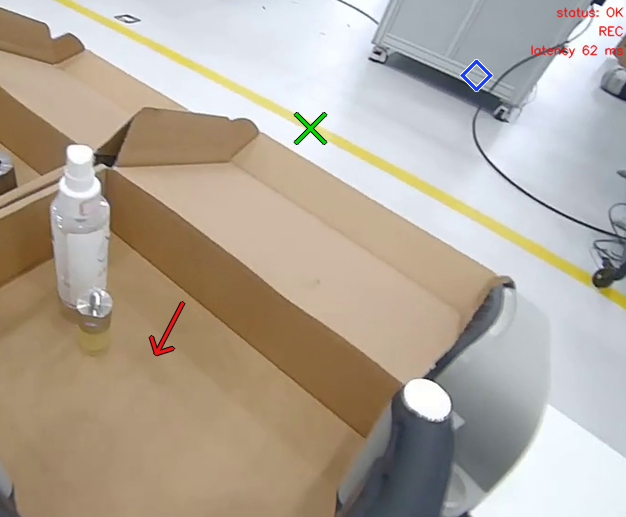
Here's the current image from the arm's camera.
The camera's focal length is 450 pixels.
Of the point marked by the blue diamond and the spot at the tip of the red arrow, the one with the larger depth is the point marked by the blue diamond.
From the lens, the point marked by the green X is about 1.992 meters away.
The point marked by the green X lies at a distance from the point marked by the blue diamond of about 1.324 meters.
